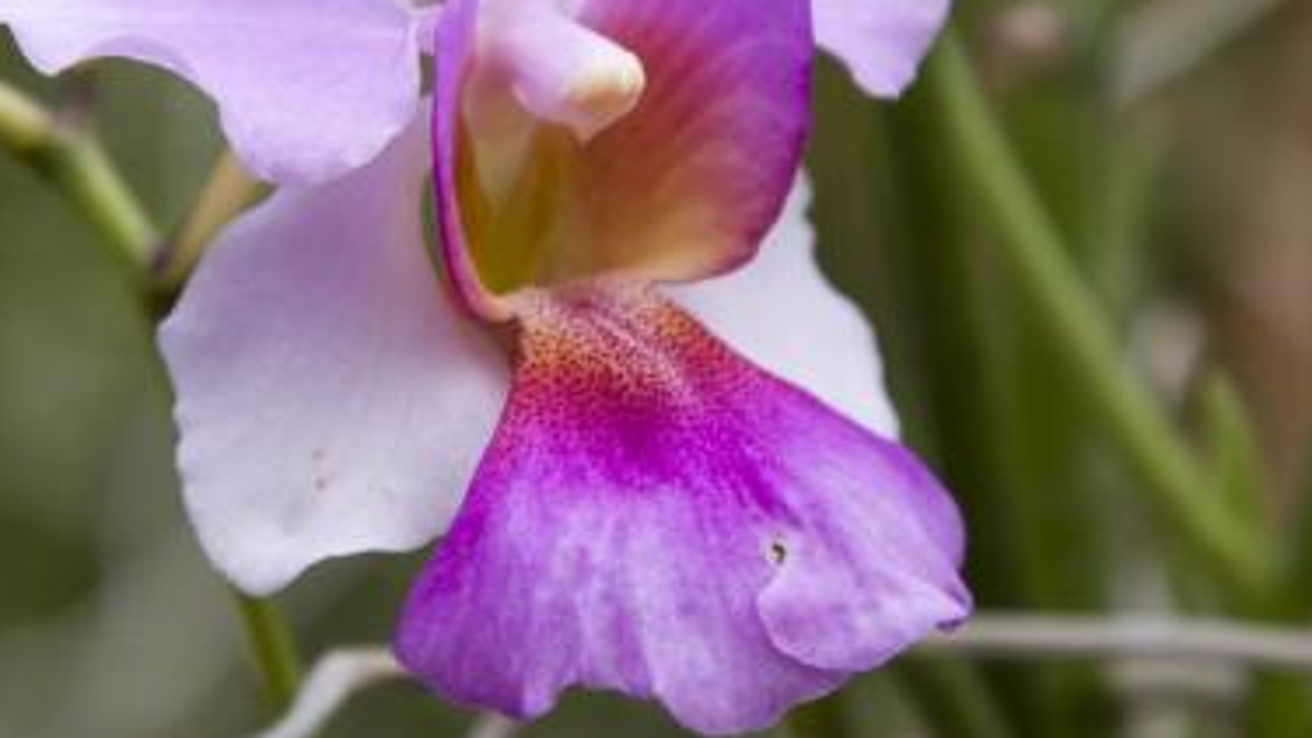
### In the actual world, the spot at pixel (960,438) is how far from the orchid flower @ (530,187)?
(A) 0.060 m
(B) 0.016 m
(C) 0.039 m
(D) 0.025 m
A

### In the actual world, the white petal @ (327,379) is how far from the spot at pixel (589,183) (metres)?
0.026 m.

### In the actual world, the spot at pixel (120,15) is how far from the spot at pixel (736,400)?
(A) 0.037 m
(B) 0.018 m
A

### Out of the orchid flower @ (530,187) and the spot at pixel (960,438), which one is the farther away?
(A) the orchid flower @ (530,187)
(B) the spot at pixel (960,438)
B

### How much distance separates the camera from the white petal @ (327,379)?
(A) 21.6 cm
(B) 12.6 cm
A

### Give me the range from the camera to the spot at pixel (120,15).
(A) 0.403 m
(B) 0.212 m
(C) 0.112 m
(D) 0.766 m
B

